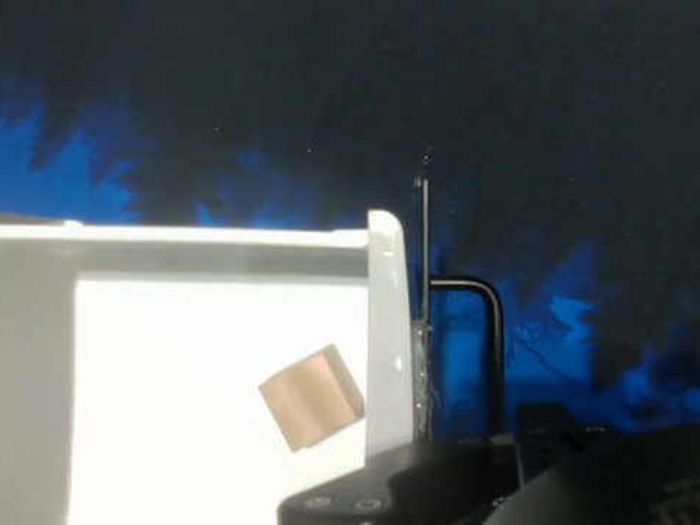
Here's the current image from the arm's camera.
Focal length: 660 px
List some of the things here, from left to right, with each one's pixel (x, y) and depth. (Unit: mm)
1. brown wooden block: [315, 397]; 264 mm
2. black bent metal rod: [495, 336]; 235 mm

